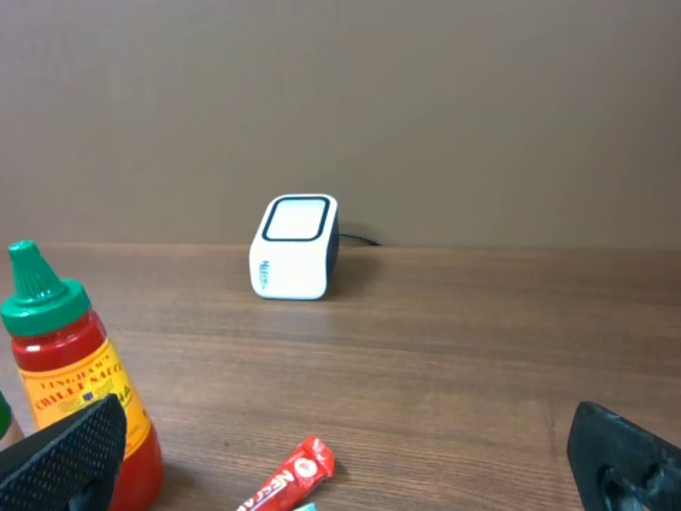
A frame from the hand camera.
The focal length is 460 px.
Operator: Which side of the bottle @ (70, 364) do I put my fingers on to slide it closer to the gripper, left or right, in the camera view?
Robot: Left.
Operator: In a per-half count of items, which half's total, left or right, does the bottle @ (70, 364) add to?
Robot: Left.
